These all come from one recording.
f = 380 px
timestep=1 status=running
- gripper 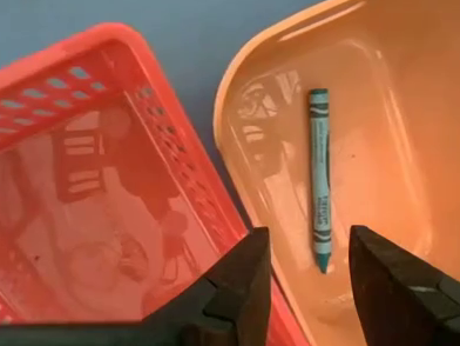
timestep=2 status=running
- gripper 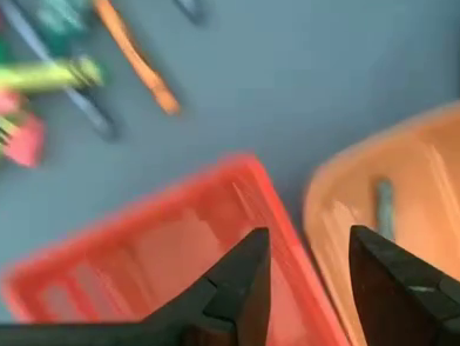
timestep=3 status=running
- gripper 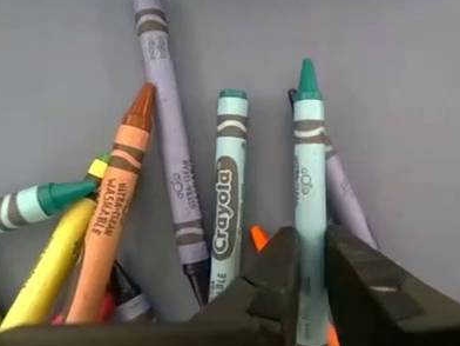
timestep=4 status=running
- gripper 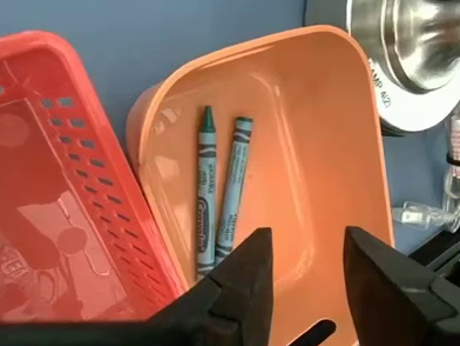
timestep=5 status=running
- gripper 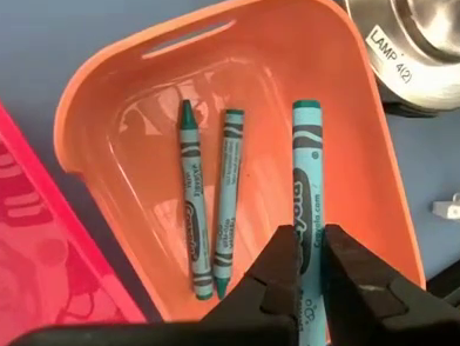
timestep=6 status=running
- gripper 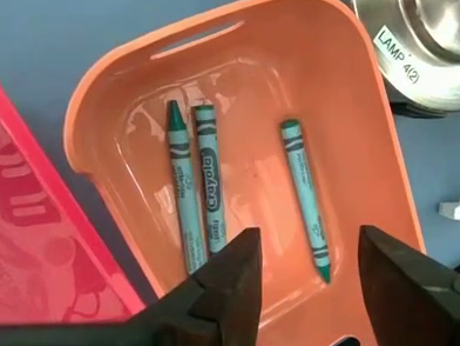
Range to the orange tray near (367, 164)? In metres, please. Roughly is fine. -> 0.16 metres
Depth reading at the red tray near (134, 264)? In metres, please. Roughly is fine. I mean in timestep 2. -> 0.21 metres
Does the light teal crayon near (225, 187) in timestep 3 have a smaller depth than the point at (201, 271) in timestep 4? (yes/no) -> yes
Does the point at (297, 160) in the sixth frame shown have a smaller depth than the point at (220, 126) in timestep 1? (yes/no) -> no
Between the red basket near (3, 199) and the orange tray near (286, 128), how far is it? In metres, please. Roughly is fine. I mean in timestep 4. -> 0.13 metres
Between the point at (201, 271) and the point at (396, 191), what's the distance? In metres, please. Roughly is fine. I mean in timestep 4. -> 0.17 metres
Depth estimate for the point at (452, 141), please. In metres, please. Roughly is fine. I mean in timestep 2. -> 0.19 metres
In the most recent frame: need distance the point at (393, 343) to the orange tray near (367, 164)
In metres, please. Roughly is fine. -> 0.09 metres
